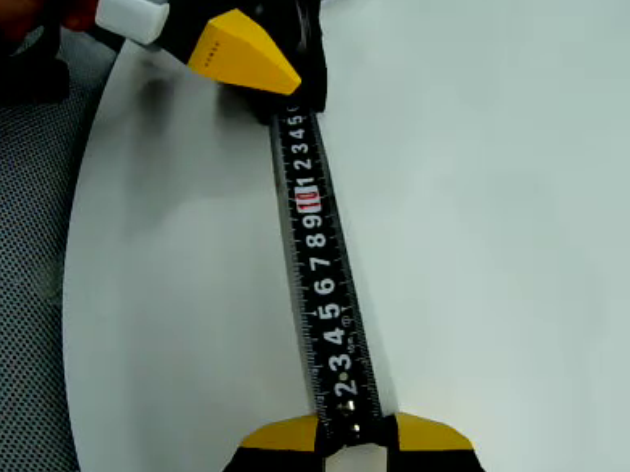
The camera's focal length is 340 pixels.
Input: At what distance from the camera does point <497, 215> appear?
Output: 14.6 cm
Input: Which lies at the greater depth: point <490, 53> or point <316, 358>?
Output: Point <490, 53>
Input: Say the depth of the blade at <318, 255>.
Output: 12.9 cm
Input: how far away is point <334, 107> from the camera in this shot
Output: 18.3 cm
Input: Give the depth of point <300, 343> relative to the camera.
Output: 13.9 cm
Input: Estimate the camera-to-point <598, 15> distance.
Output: 20.1 cm
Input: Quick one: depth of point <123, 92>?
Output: 22.6 cm
